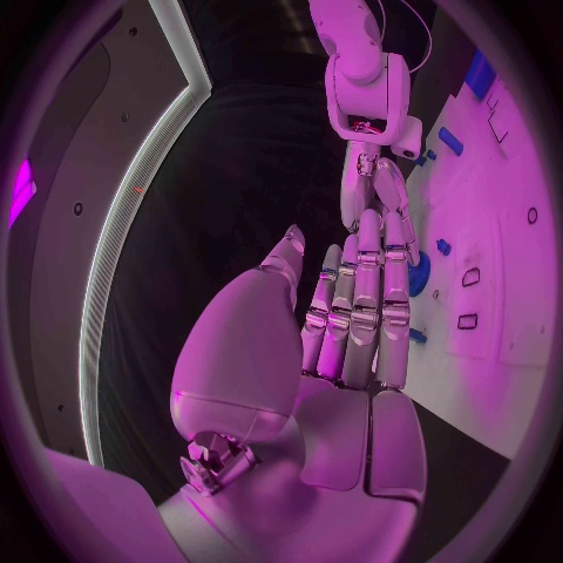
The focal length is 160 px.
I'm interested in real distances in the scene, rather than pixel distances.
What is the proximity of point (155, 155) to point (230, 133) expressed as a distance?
0.679 meters

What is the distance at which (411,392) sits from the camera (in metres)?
0.143

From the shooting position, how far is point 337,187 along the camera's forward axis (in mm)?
609

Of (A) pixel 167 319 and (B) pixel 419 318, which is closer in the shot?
(B) pixel 419 318

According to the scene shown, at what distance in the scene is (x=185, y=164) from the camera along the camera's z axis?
80.7 cm

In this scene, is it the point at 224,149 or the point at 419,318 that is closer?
the point at 419,318

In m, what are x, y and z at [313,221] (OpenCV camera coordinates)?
(0.116, -0.192, 0.599)

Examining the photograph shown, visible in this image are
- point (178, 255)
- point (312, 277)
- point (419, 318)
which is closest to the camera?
point (419, 318)

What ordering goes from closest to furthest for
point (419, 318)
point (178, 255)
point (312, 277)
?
point (419, 318), point (312, 277), point (178, 255)

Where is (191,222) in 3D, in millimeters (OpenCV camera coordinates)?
(-468, -243, 707)

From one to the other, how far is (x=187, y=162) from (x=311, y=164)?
0.798m

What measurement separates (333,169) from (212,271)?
63.8 cm

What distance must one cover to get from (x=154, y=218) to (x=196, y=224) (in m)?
0.415

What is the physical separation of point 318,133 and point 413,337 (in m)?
0.832

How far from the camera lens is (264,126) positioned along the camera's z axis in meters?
0.727

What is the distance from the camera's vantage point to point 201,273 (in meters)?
0.651

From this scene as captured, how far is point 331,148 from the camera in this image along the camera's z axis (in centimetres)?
63.6

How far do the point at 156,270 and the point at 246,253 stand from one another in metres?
0.558

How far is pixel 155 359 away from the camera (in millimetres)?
627

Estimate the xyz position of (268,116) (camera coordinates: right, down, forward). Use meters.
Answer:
(-0.094, -0.776, 0.737)

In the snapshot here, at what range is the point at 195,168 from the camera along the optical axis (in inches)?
30.57

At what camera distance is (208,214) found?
693mm
